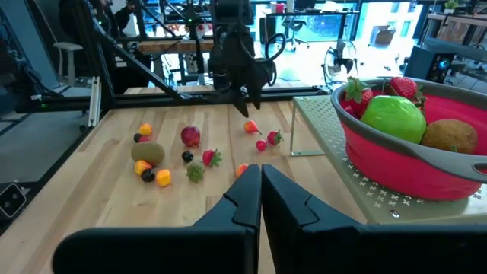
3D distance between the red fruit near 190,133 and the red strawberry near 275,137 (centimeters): 20
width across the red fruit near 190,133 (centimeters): 4
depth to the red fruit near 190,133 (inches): 23
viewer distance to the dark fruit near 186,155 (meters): 0.53
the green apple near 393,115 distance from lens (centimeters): 27
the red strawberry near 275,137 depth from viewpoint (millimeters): 590
